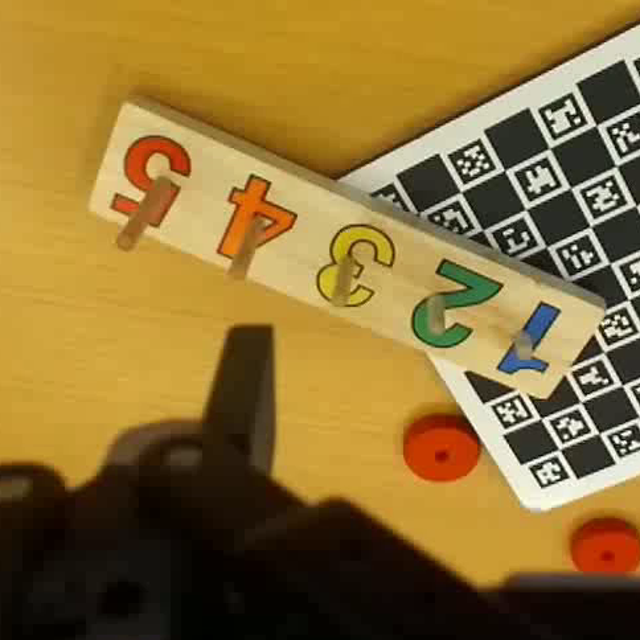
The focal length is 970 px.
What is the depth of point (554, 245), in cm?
40.8
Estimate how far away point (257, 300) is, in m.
0.437
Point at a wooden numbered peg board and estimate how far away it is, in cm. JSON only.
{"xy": [411, 263], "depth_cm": 40.1}
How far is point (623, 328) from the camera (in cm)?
42.5
